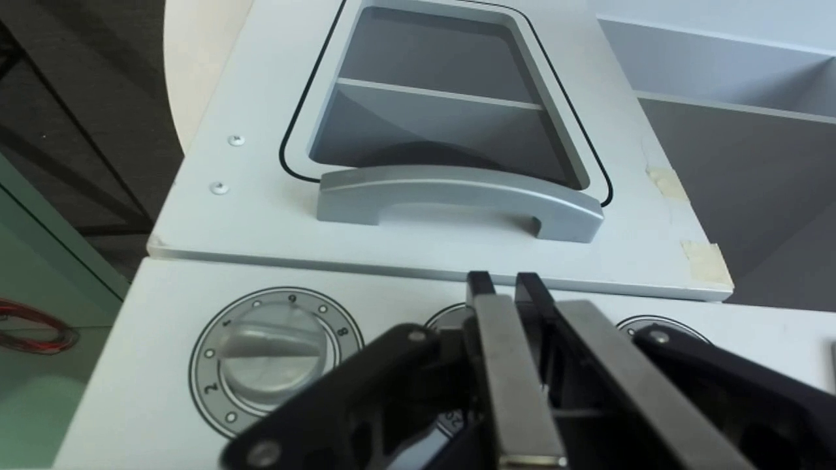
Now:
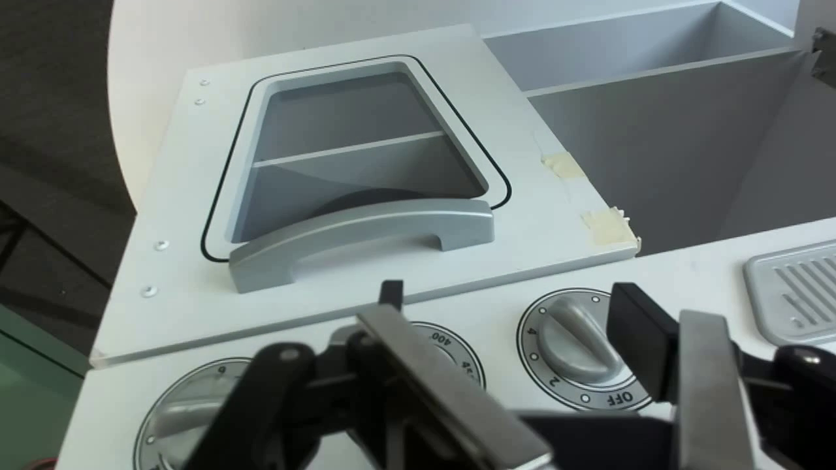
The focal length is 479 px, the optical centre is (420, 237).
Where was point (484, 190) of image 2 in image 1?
[583, 184]
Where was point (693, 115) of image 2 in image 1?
[775, 165]
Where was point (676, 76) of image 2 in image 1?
[780, 121]
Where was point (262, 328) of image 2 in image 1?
[339, 265]
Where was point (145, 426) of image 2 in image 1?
[204, 337]
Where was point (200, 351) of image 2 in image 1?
[270, 271]
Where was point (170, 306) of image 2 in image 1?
[241, 211]
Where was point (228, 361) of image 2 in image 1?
[300, 291]
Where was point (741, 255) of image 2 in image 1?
[831, 333]
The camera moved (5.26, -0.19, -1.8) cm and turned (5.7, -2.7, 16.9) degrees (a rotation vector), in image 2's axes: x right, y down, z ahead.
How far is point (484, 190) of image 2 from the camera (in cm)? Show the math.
Same point in image 1: (583, 184)
Lens distortion: small
With the camera's turn undone = (583, 184) rotated by (-5.7, 2.7, -16.9) degrees = (591, 182)
Disparity in x = 591 - 484 = 107 px
Pixels from centre = 591 - 420 = 171 px
Depth = (focal length · move right - pixels from centre · move ahead) / disparity = (479 · 5.26 - 171 · (-1.8)) / 107 = (2519.54 - (-307.8)) / 107 = 2827.34 / 107 = 26.4 cm
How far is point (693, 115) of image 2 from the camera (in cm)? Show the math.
Same point in image 1: (775, 165)
Lens distortion: small
With the camera's turn undone = (775, 165) rotated by (-5.7, 2.7, -16.9) degrees = (773, 106)
Disparity in x = 773 - 693 = 80 px
Pixels from centre = 773 - 420 = 353 px
Depth = (focal length · move right - pixels from centre · move ahead) / disparity = (479 · 5.26 - 353 · (-1.8)) / 80 = (2519.54 - (-635.4)) / 80 = 3154.94 / 80 = 39.4 cm
